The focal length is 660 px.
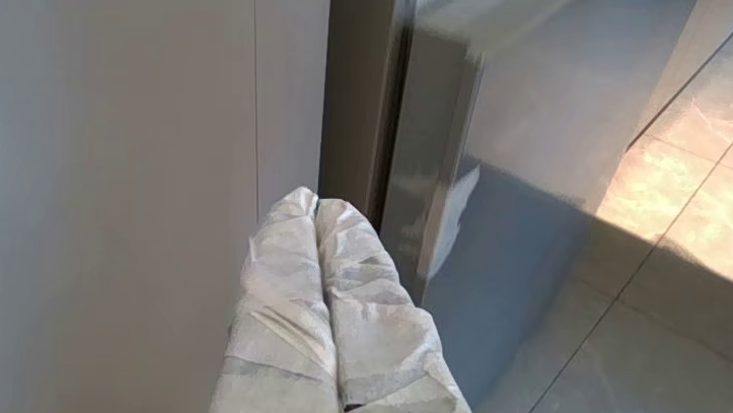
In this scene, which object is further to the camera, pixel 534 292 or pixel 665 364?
pixel 665 364

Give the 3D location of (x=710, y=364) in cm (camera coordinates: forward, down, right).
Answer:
(133.0, 29.9, 63.4)

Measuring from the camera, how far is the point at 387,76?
484 millimetres

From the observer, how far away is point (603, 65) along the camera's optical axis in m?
0.676

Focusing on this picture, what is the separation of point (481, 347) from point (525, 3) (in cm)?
53.1

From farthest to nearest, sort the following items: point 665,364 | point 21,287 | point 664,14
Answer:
point 665,364, point 664,14, point 21,287

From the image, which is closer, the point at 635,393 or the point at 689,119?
the point at 635,393

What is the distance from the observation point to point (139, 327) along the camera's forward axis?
40.9 centimetres

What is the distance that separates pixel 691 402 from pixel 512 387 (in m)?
0.318

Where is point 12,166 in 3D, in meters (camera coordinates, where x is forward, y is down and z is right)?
(0.274, -0.019, -0.157)

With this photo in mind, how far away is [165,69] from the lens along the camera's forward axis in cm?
32.9

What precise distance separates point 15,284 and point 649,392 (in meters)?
1.214

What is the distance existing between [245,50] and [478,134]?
182 millimetres

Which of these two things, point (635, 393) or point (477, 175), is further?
point (635, 393)

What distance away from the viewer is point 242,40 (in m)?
0.371

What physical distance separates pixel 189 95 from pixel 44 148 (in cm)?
9.1

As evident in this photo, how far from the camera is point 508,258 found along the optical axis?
0.762 meters

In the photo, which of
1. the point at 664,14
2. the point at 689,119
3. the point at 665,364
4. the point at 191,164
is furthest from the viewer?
the point at 689,119

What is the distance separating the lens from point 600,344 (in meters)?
1.332

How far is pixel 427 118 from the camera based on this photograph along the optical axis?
0.480 m

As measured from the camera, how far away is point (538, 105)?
56.6cm

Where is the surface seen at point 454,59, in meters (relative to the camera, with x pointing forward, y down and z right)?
(0.444, -0.093, 0.054)

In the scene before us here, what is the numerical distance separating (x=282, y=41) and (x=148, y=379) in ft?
0.815
